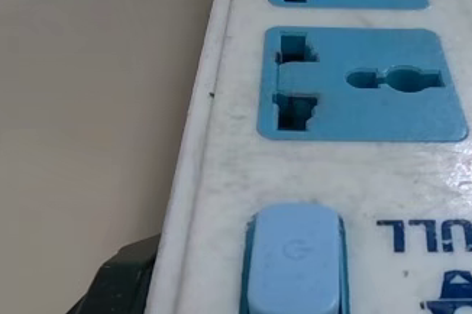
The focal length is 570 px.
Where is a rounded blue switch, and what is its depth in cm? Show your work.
Pixel: (294, 262)
Endpoints: (249, 267), (342, 272)
Size in the image = sqrt((342 - 249)**2 + (272 - 267)**2) = 93 px
True size ~ 1.1 cm
Depth = focal length * true size / size in the image = 570 * 1.1 / 93 = 6.7 cm
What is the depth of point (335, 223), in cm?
7.3
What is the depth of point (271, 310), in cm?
6.4
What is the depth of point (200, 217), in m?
0.078
